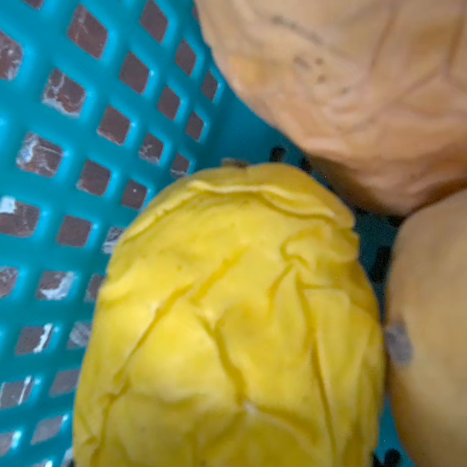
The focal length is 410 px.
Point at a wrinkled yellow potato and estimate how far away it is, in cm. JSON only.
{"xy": [232, 375], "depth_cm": 6.0}
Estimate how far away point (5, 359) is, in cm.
8.0
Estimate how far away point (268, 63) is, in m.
0.07
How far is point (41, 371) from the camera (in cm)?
9.1
